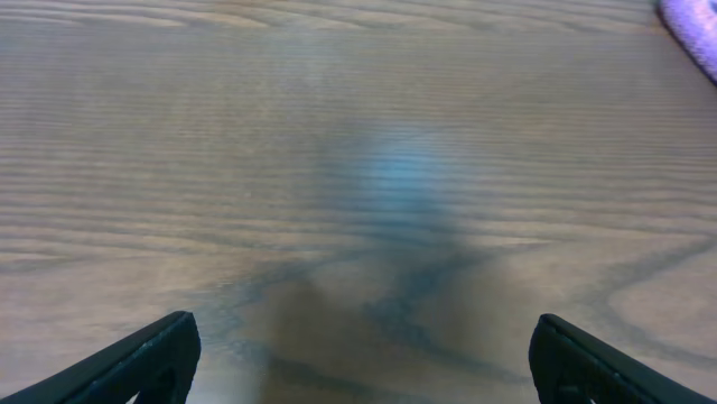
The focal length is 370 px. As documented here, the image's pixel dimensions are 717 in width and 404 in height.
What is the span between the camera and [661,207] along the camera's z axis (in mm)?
226

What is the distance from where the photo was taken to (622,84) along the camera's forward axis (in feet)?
0.89

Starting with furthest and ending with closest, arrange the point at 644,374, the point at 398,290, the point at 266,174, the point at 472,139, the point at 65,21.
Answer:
the point at 65,21
the point at 472,139
the point at 266,174
the point at 398,290
the point at 644,374

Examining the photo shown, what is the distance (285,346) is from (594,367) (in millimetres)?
141

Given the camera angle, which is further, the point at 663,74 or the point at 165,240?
the point at 663,74

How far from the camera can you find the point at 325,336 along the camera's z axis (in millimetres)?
181

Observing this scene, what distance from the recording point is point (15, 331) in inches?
6.80

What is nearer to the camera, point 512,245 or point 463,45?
point 512,245

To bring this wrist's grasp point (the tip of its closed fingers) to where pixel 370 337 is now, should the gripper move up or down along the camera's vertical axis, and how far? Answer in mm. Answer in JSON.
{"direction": "down", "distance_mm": 33}

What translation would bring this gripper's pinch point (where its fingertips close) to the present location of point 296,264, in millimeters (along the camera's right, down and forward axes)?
(-34, -1, 101)

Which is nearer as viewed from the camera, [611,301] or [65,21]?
[611,301]

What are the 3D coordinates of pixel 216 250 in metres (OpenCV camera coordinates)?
(-0.078, 0.026, 0.197)

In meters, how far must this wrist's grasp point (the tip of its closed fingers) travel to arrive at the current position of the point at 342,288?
0.10

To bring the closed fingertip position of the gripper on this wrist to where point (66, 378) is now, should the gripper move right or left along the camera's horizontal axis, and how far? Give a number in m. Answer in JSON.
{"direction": "left", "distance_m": 0.048}

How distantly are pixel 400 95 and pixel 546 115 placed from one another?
10.3 cm

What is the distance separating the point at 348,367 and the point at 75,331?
133mm

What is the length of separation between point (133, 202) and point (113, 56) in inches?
4.78

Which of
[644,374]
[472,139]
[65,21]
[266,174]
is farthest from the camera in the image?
[65,21]

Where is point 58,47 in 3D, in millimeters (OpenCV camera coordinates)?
(-214, -109, 254)

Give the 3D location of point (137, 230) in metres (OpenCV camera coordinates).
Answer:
(-0.123, 0.015, 0.198)

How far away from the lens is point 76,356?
0.17 metres

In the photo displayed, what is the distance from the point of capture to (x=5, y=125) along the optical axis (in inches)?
8.78

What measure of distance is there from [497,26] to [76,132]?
0.31m

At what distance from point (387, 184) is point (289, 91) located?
0.10 m

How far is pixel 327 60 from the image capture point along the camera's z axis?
264 millimetres

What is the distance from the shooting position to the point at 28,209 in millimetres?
200

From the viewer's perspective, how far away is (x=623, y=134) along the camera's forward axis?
0.822 feet
